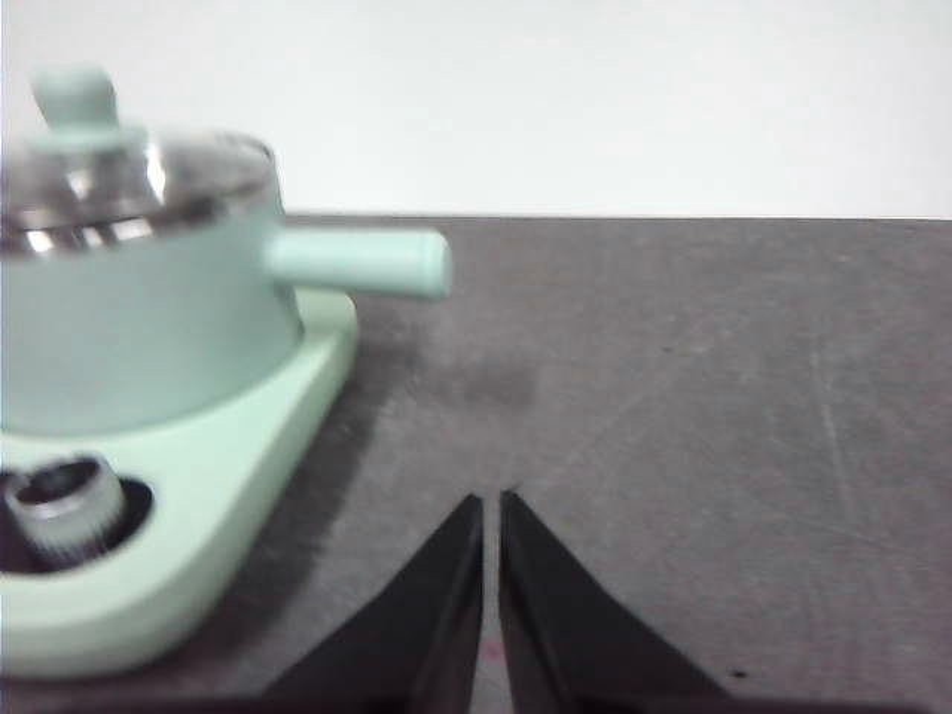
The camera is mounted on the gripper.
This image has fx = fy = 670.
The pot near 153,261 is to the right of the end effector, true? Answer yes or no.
No.
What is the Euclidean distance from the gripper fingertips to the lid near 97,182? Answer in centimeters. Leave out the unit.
26.4
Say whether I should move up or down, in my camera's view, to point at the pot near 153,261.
up
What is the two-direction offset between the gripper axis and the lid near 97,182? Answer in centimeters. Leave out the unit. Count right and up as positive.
(-17.1, 3.6)
